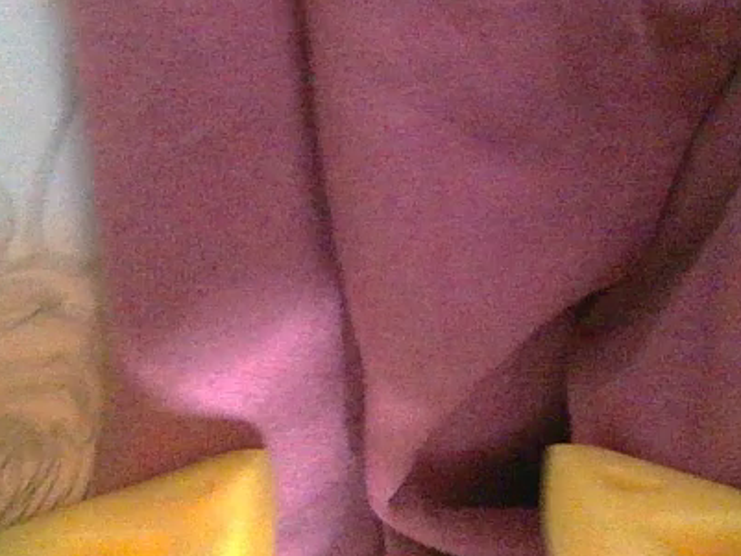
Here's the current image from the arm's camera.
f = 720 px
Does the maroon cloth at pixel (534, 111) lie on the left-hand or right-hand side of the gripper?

right

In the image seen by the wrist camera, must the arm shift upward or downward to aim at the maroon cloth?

up

